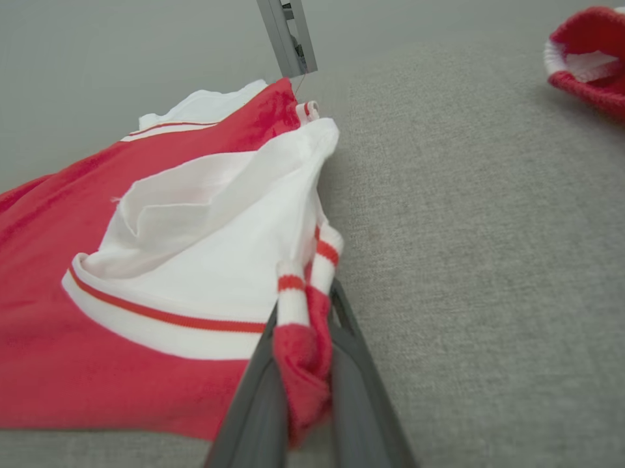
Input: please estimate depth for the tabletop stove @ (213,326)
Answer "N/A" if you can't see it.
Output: N/A
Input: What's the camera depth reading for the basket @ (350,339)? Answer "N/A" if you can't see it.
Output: N/A
